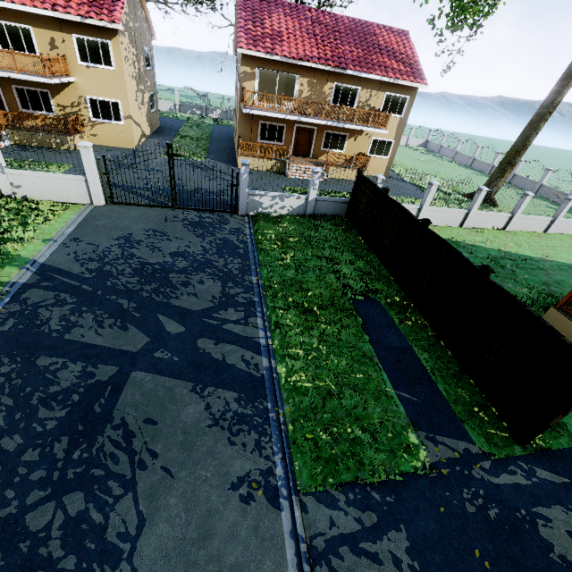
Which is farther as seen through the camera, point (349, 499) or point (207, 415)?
point (207, 415)

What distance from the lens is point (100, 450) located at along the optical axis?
5.12m

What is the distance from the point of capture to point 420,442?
600 centimetres

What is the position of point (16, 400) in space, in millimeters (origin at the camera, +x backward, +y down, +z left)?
(-5590, 2245, 5267)

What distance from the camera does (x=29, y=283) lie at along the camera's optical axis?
8.21 m

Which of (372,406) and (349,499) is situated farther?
(372,406)

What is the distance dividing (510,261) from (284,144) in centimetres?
1677

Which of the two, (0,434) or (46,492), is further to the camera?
(0,434)

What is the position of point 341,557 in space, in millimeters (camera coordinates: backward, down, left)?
(-4438, 4209, -867)

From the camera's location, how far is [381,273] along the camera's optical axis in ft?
37.1

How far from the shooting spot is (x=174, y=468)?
5.07 m

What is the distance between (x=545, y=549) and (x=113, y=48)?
88.2 ft

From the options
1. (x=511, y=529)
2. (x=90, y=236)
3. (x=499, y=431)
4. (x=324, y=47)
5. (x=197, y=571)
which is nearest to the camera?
(x=197, y=571)

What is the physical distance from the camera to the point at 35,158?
1614 centimetres

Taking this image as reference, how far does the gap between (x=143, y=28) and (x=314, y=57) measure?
553 inches

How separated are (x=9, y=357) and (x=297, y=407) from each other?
6427 millimetres

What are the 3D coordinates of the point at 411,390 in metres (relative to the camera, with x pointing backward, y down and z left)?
(-7.04, 2.56, -3.09)

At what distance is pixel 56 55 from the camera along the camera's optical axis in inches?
669

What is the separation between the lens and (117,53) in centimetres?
1734

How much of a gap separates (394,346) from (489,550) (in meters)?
4.36

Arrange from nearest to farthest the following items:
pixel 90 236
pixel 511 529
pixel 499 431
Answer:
1. pixel 511 529
2. pixel 499 431
3. pixel 90 236

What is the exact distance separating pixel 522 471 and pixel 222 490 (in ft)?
19.5

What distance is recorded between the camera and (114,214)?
1225cm
